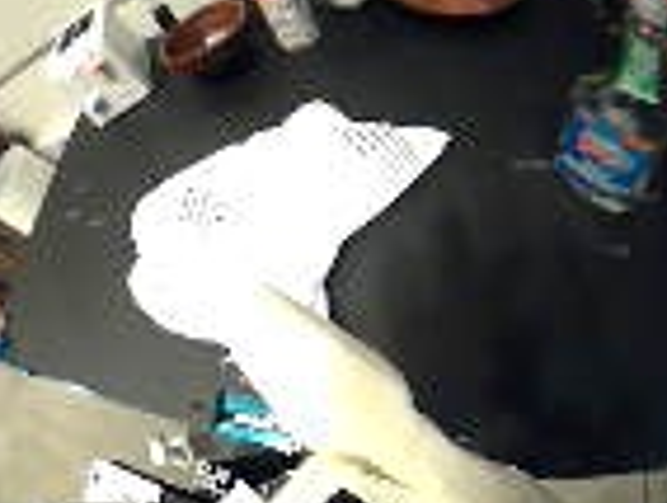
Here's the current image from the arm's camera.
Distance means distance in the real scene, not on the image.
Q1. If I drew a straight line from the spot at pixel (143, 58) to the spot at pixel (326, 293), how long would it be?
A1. 70.0 centimeters.

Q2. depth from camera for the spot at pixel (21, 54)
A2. 74.1 centimeters.

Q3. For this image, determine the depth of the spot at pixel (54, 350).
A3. 44.1 centimeters.

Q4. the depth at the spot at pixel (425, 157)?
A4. 43.2 centimeters.

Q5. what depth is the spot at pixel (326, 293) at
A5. 40.3 centimeters.

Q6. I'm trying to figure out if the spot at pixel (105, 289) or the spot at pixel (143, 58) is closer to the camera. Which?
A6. The spot at pixel (105, 289).

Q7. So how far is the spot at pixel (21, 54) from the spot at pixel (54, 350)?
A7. 102.3 centimeters.

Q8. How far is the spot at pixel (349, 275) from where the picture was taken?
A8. 40.8 centimeters.

